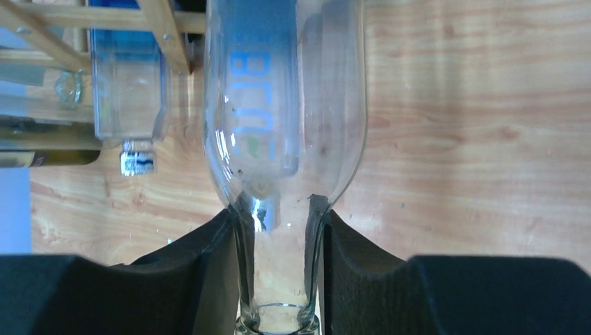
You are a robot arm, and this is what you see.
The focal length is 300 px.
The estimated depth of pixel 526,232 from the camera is 19.7 cm.
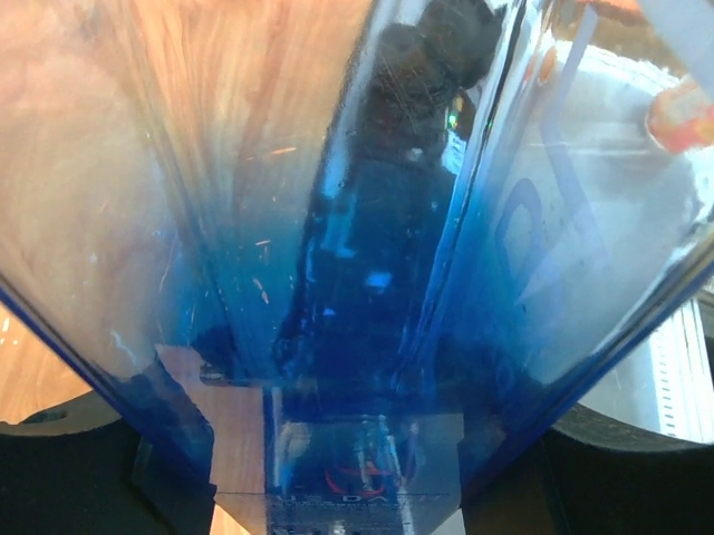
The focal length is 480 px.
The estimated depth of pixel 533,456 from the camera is 7.8 cm.
